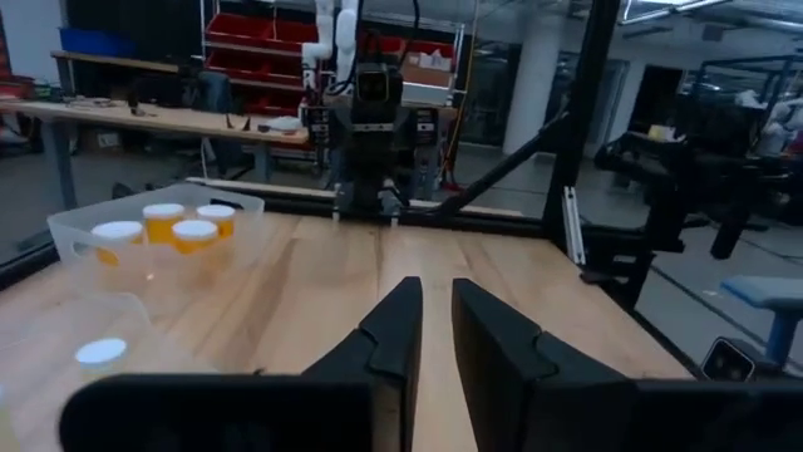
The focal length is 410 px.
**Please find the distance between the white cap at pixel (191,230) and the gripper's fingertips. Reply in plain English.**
418 millimetres in a straight line.

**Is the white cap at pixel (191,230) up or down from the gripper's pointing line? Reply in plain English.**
The gripper should go down.

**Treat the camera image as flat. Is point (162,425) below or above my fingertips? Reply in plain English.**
Point (162,425) appears below the fingertips in the camera image.

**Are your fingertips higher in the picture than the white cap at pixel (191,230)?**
No.

